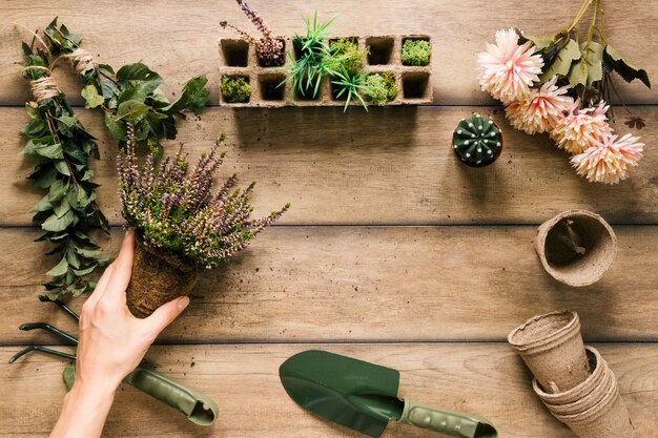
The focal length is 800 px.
Input: How far does the camera sit from the pink chrysanthemum flower near (508, 67)? (Unit: inches) Round it.
Output: About 32 inches.
Input: From the camera, how far is the spiky green plant near (309, 57)? (Unit: inches) Round it.
Output: About 33 inches.
Input: So how far away from us is the potted heather plant near (180, 223) in this picture? (Unit: inches) Round it.
Output: About 32 inches.
Input: Checking: how far is the pink chrysanthemum flower near (508, 67) from the potted heather plant near (180, 223)? (Unit: inches) Round it.
Output: About 15 inches.
